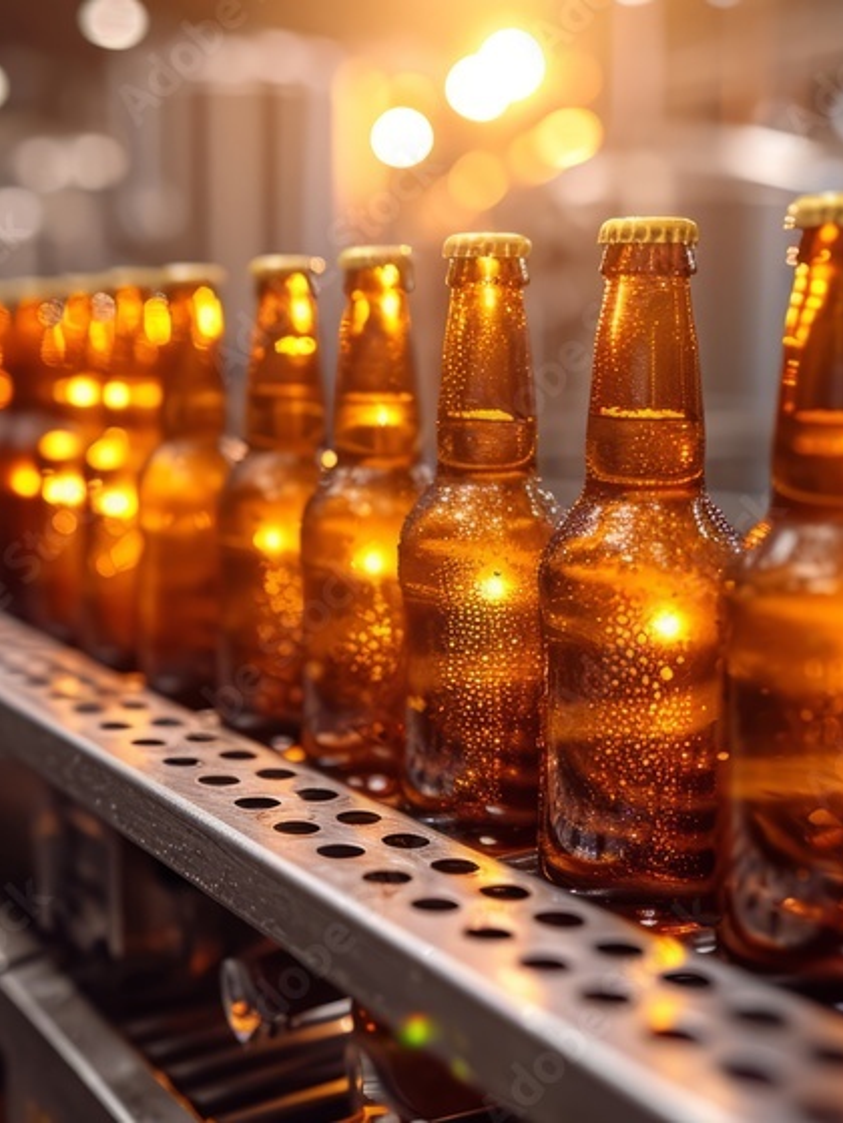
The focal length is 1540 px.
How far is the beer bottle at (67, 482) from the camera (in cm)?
143.8
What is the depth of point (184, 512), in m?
1.20
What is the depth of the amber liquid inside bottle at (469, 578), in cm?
84.7
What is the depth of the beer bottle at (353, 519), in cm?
96.5
